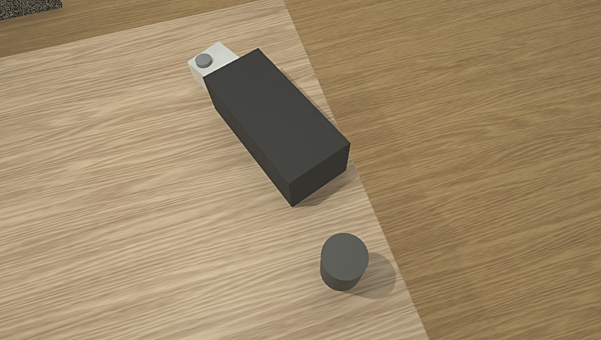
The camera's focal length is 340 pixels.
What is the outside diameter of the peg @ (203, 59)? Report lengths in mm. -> 26
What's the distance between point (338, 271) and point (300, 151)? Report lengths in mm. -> 155
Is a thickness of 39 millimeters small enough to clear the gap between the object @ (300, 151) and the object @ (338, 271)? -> yes
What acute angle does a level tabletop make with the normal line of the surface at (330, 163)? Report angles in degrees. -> 0
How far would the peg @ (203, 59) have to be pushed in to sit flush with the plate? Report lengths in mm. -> 7
